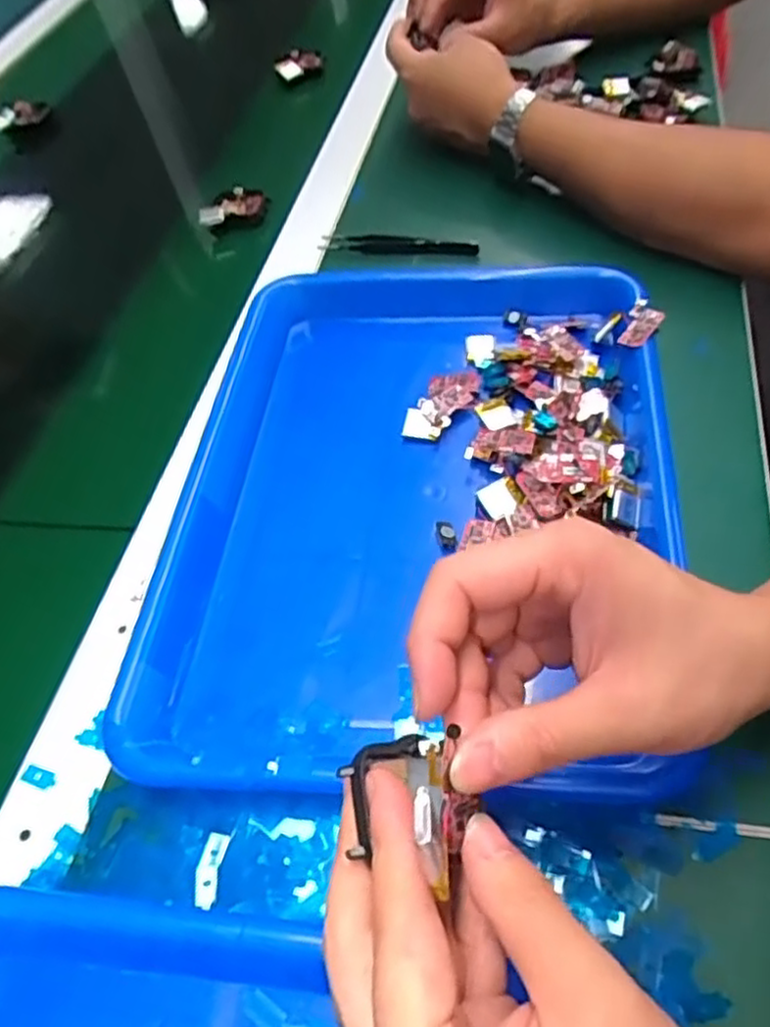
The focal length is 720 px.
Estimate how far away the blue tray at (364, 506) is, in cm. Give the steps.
Edge pixels: (107, 752), (702, 756)
Actual span parallel to the image plane: about 31.6 cm
Apparent span = sqrt((702 - 107)^2 + (756 - 752)^2) = 595 px
Distance from the camera = focal length * actual span / apparent span = 720 * 31.6 / 595 = 38.2 cm
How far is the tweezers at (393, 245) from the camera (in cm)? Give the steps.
Edge pixels: (324, 243), (479, 247)
Actual span parallel to the image plane: about 11.4 cm
Apparent span = sqrt((479 - 324)^2 + (247 - 243)^2) = 155 px
Distance from the camera = focal length * actual span / apparent span = 720 * 11.4 / 155 = 53.0 cm
